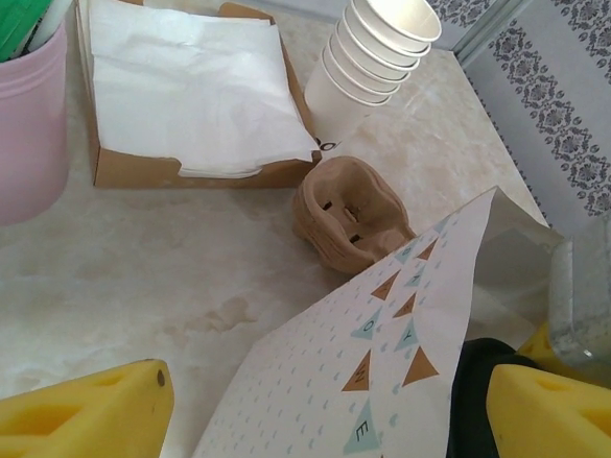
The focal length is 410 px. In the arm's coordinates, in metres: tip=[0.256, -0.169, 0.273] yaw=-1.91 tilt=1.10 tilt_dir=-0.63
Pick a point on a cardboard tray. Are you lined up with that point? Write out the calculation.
Cardboard tray: pixel (115, 169)
Spot straight below the gripper: (141, 454)
Offset right in the image ≈ -0.075 m
Offset up in the image ≈ 0.201 m
Image right, in the arm's axes = (cos(yaw), sin(yaw)) = (cos(-1.91), sin(-1.91)) = (-0.333, -0.943)
Image up, in the arm's axes = (-sin(yaw), cos(yaw)) = (0.943, -0.333)
Move = offset right * image right + offset up * image up = -0.075 * (-0.333, -0.943) + 0.201 * (0.943, -0.333) = (0.215, 0.004) m
New position = tip + move = (0.256, -0.169) + (0.215, 0.004) = (0.471, -0.165) m
Length of the move = sqrt(0.215^2 + 0.004^2) = 0.215 m
Lined up (within 0.02 m)? 0.215 >= 0.02, so no
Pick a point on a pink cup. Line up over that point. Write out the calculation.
Pink cup: pixel (33, 120)
Spot straight below the gripper: (141, 454)
Offset right in the image ≈ -0.120 m
Offset up in the image ≈ 0.165 m
Image right, in the arm's axes = (cos(yaw), sin(yaw)) = (cos(-1.91), sin(-1.91)) = (-0.333, -0.943)
Image up, in the arm's axes = (-sin(yaw), cos(yaw)) = (0.943, -0.333)
Move = offset right * image right + offset up * image up = -0.120 * (-0.333, -0.943) + 0.165 * (0.943, -0.333) = (0.196, 0.058) m
New position = tip + move = (0.256, -0.169) + (0.196, 0.058) = (0.452, -0.111) m
Length of the move = sqrt(0.196^2 + 0.058^2) = 0.204 m
Lined up already (within 0.02 m)? 0.204 >= 0.02, so no
